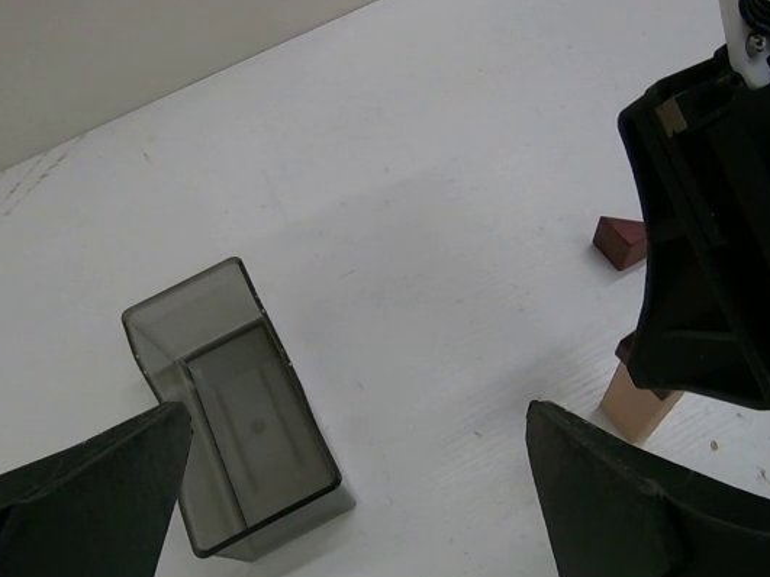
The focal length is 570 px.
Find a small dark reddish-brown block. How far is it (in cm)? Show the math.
Position in the image: (621, 238)
Edge pixels: (616, 268), (623, 219)
Size in the image = sqrt((623 - 616)^2 + (268 - 219)^2) = 49 px
Real size ≈ 3.2 cm
Distance from the camera = focal length * real size / size in the image = 570 * 3.2 / 49 = 37.2 cm
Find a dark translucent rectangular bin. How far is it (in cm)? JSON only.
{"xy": [263, 480], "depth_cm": 34.7}
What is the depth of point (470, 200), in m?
0.42
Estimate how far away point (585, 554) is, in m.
0.11
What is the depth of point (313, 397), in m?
0.37
